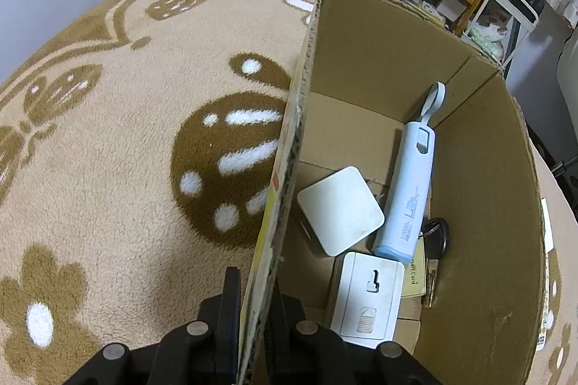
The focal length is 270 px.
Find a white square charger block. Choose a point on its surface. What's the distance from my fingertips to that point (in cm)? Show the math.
Where the fingertips would meet: pixel (250, 277), depth: about 13.1 cm
White square charger block: pixel (342, 211), depth: about 15.8 cm
Ahead = object depth - fingertip depth = 15.8 - 13.1 = 2.7 cm
Right of the fingertips: about 5.6 cm
Down from the fingertips: about -3.2 cm
Distance = sqrt(ahead^2 + right^2 + down^2) = sqrt(2.7^2 + 5.6^2 + (-3.2)^2) = 7.0 cm
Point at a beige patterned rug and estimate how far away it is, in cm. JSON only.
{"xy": [96, 201], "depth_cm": 17.2}
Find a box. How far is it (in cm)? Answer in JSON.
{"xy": [353, 60], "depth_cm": 16.2}
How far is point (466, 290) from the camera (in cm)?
12.7
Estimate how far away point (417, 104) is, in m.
0.178
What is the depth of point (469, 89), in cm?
13.8
